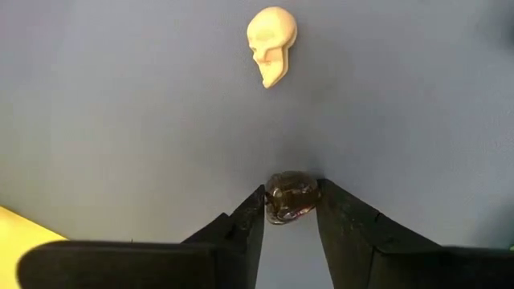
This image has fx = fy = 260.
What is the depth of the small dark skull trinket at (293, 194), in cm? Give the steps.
Real span ~ 1.8 cm
Opposite edges: (293, 171), (293, 220)
Span in pixels = 220 - 171 = 49 px
Distance = focal length * real span / span in pixels = 260 * 1.8 / 49 = 9.6 cm
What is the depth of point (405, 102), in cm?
8.9
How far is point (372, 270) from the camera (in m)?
0.061
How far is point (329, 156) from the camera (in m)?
0.099
